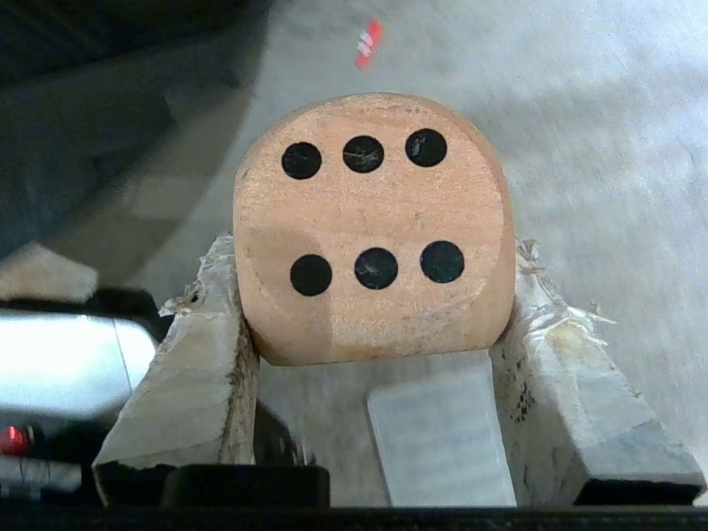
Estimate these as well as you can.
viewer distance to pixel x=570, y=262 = 0.659 m
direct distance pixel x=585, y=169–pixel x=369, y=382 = 0.415 m
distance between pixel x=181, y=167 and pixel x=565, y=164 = 0.536 m
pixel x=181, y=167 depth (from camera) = 0.669 m
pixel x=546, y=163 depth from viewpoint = 0.662 m
